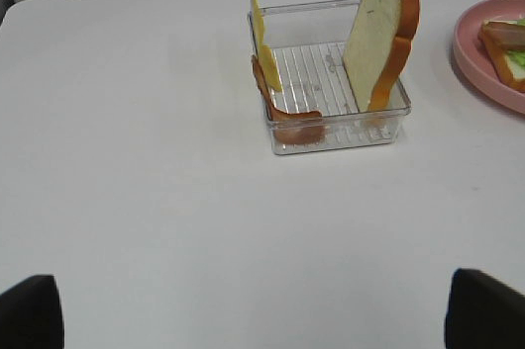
How much space is there between your fingertips and the bread slice at (x=386, y=21)? -> Distance is 38.5cm.
